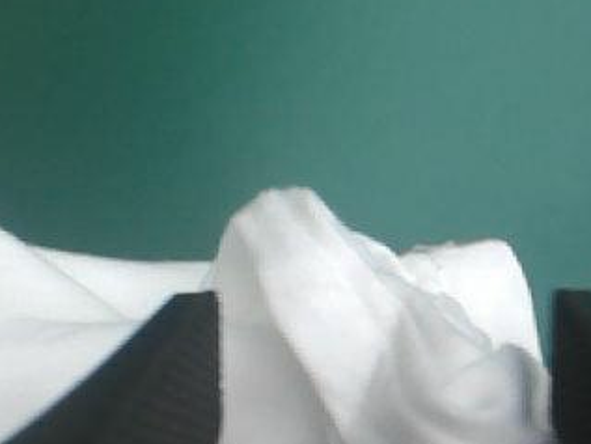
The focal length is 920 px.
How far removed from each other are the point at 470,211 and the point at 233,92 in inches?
2.41

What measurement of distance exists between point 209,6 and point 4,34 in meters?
0.05

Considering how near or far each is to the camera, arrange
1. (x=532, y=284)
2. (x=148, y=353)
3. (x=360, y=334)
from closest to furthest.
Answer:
(x=148, y=353)
(x=360, y=334)
(x=532, y=284)

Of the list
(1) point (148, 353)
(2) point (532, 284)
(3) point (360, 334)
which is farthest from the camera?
(2) point (532, 284)

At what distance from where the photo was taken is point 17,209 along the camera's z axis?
0.21 metres

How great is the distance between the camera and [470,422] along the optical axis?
4.80 inches

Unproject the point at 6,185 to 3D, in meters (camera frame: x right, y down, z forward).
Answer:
(-0.065, -0.009, 0.214)

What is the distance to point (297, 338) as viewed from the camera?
13.7 centimetres

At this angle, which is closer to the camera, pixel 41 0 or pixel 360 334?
pixel 360 334

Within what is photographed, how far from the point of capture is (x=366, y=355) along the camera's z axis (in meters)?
0.13

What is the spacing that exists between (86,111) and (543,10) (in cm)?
11.0

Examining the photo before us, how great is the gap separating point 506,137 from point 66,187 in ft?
0.33

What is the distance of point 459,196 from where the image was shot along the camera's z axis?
20.7cm

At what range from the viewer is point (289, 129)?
212 millimetres

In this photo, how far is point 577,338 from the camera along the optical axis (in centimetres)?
10.7

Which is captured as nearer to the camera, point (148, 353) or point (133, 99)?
point (148, 353)

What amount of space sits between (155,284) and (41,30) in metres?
0.07

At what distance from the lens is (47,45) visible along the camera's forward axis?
21.9 centimetres

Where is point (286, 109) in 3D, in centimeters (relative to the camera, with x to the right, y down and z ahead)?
(-0.2, -2.6, 21.3)

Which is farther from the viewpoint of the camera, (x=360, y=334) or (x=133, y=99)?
(x=133, y=99)

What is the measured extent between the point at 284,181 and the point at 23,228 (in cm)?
5.9

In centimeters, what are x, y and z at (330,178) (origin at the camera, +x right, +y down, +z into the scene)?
(0.8, -1.0, 21.0)

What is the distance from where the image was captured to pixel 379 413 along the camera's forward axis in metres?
0.13
